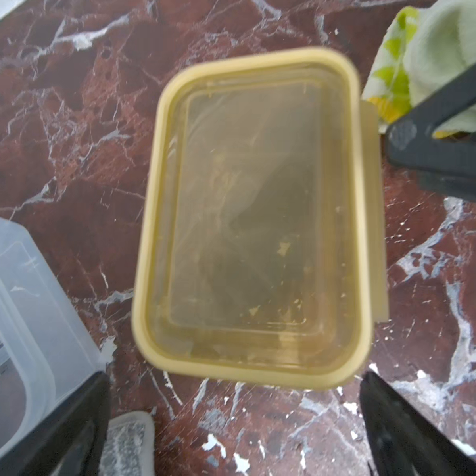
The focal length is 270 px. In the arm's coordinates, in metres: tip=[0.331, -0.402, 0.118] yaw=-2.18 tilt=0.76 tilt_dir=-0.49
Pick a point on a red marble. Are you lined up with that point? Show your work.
Red marble: at (25, 124)
Spot straight below the gripper: (245, 369)
Error right in the image ≈ -0.223 m
Error up in the image ≈ 0.198 m
Image right, in the arm's axes = (cos(yaw), sin(yaw)) = (cos(-2.18), sin(-2.18)) = (-0.572, -0.820)
Image up, in the arm's axes = (-sin(yaw), cos(yaw)) = (0.820, -0.572)
Move = error right * image right + error up * image up = -0.223 * (-0.572, -0.820) + 0.198 * (0.820, -0.572) = (0.290, 0.070) m
New position = tip + move = (0.331, -0.402) + (0.290, 0.070) = (0.621, -0.332) m
Length of the move = sqrt(0.290^2 + 0.070^2) = 0.298 m
Lined up (within 0.02 m)? 0.298 >= 0.02, so no
